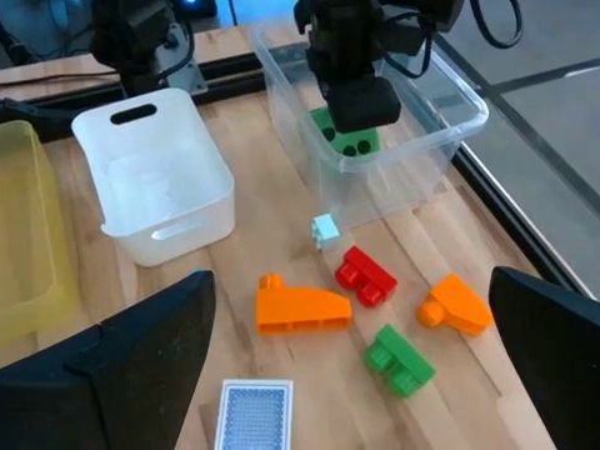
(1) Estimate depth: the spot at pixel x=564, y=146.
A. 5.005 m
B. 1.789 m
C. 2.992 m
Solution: B
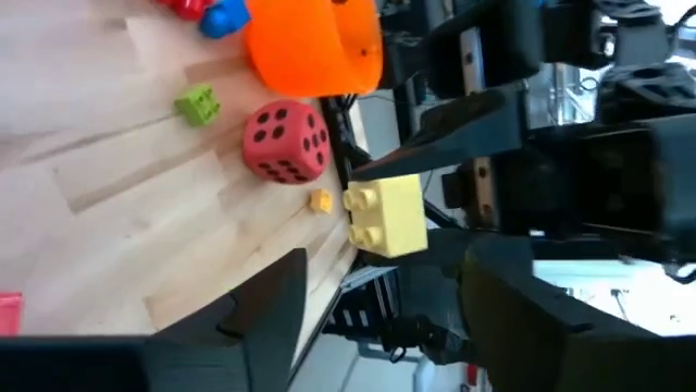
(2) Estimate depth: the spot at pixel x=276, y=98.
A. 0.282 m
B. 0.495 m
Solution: B
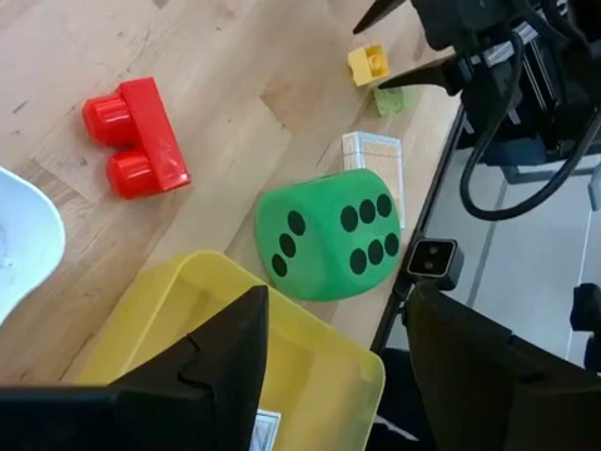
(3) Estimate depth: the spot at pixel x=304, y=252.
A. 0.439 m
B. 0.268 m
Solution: B
